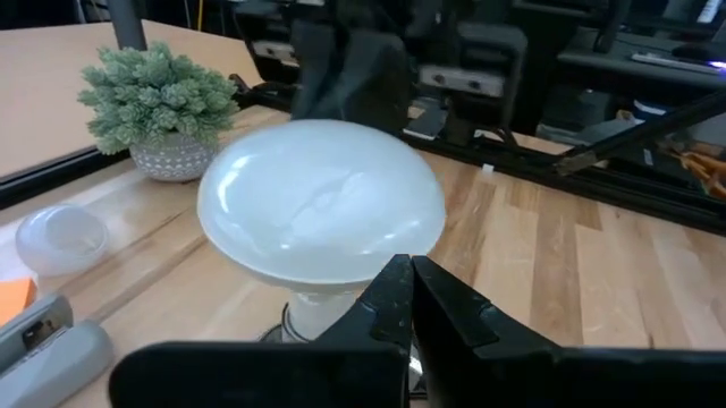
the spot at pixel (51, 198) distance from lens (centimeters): 37.7
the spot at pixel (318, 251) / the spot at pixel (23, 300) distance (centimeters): 27.8
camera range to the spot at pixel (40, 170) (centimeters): 38.6
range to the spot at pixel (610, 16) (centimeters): 73.3
